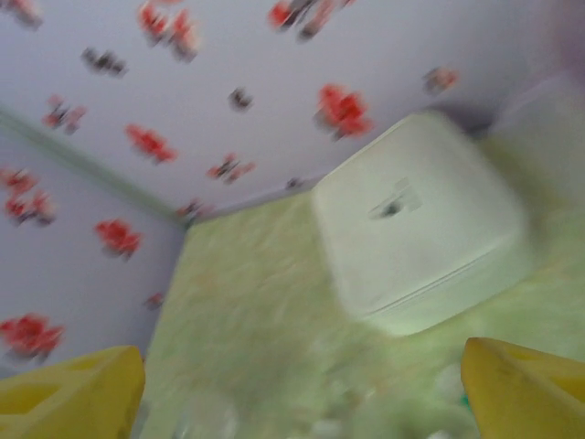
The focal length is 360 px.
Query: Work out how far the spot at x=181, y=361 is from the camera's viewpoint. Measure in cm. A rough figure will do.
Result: Somewhere near 73 centimetres.
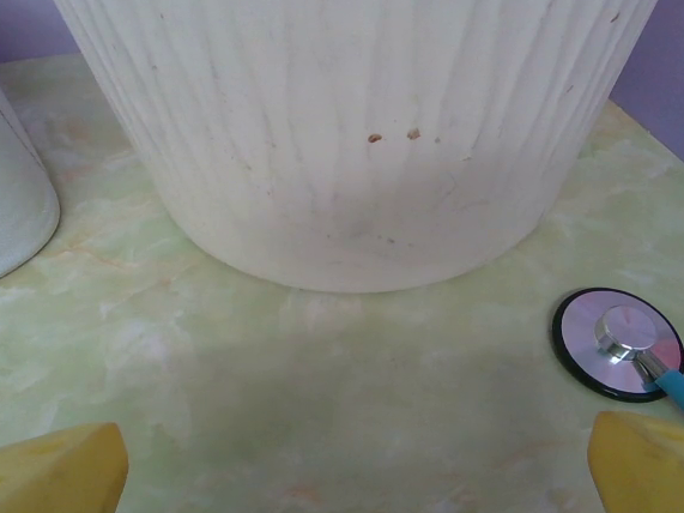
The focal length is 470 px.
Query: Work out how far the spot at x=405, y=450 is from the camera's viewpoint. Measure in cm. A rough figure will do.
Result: Somewhere near 15 centimetres.
